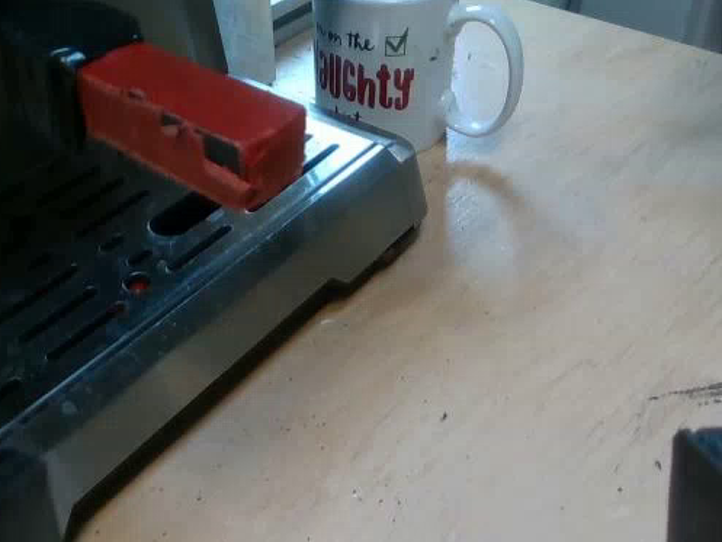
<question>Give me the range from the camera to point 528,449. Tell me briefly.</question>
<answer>Point 528,449 sits 35.1 cm from the camera.</answer>
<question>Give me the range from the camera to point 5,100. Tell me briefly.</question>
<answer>Point 5,100 sits 19.9 cm from the camera.</answer>
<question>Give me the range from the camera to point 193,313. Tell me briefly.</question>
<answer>Point 193,313 sits 33.9 cm from the camera.</answer>
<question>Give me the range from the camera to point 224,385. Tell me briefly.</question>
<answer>Point 224,385 sits 37.5 cm from the camera.</answer>
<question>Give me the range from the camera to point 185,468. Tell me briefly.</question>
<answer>Point 185,468 sits 34.1 cm from the camera.</answer>
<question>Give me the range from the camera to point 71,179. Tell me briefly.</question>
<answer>Point 71,179 sits 40.4 cm from the camera.</answer>
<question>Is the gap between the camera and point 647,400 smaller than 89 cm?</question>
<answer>yes</answer>
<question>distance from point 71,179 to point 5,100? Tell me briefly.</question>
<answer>Going straight from point 71,179 to point 5,100 covers 21.2 cm.</answer>
